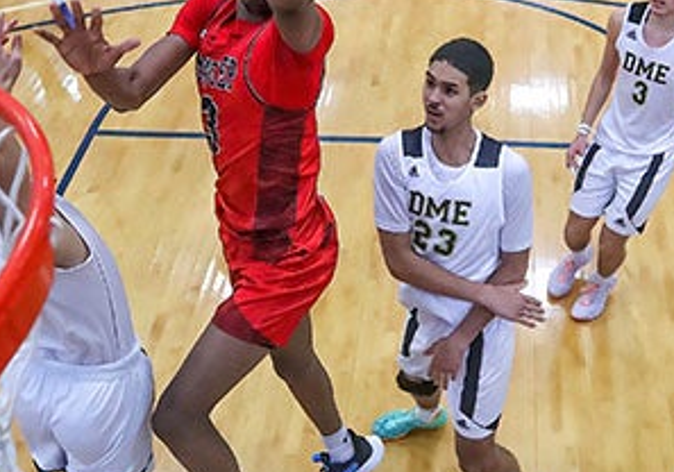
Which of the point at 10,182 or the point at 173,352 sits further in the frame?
the point at 173,352

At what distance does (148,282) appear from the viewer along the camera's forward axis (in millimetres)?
4249

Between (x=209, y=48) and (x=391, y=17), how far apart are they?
3.67 metres

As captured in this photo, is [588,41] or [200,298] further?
[588,41]

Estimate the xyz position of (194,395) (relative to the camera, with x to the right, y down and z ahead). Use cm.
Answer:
(-36, 40, 253)

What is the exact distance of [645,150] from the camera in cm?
382

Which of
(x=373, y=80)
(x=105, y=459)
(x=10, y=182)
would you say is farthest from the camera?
(x=373, y=80)

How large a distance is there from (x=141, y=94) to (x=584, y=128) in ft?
6.39

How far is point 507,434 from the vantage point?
3659 mm

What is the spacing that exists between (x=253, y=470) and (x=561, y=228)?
185 cm

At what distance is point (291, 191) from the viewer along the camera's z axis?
262 centimetres

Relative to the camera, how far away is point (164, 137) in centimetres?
514

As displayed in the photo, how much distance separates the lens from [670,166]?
382 cm

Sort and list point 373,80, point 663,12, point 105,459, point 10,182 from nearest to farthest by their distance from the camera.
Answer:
point 10,182 < point 105,459 < point 663,12 < point 373,80

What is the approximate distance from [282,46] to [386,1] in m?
4.12

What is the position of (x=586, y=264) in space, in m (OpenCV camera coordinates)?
(1.02, 0.12, 4.35)

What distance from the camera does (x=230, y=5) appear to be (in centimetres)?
256

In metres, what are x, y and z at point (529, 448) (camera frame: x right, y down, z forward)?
(0.66, 0.73, 3.62)

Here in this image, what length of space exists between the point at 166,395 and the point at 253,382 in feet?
4.34

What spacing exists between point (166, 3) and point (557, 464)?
156 inches

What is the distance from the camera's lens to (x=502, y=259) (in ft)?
9.26

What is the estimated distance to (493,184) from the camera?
8.91 ft
